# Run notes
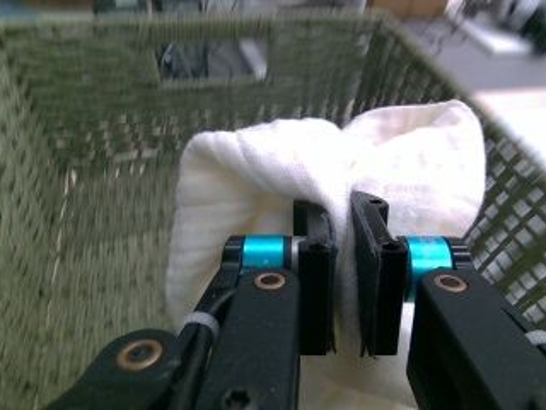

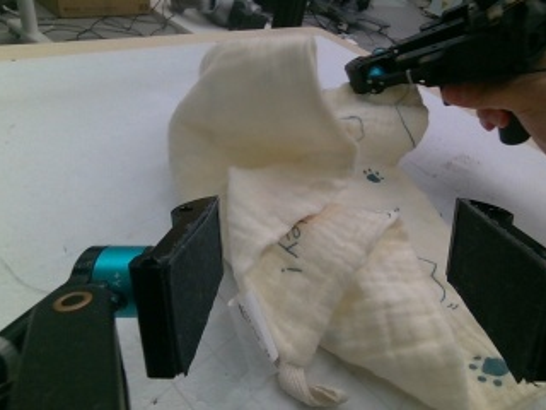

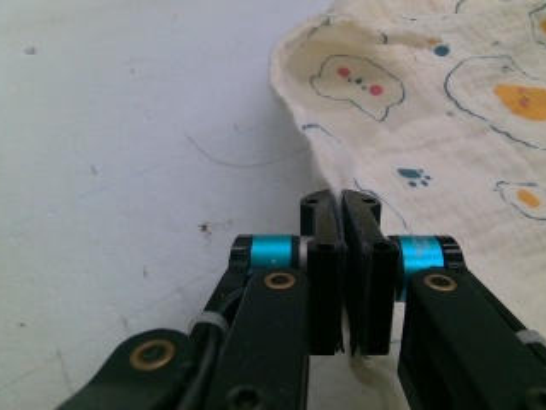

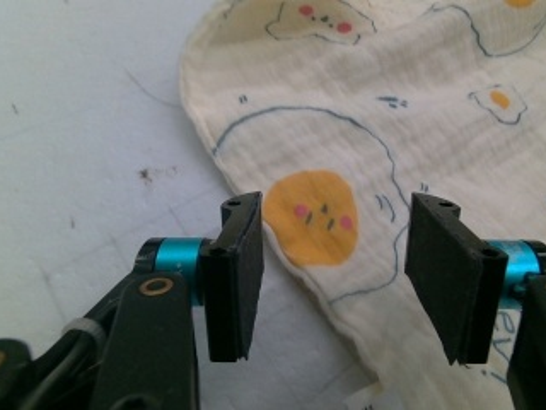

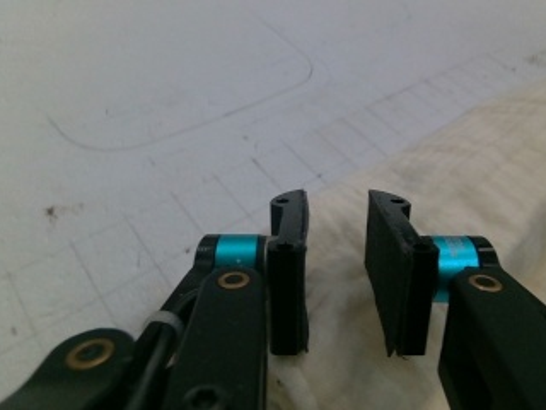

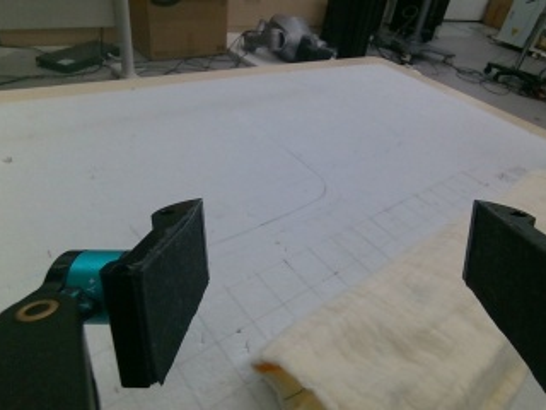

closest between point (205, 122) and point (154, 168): Point (154, 168)
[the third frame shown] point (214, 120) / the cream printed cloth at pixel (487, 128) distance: 6 in
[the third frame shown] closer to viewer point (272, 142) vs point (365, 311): Point (365, 311)
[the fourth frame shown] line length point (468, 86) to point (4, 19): 8 in
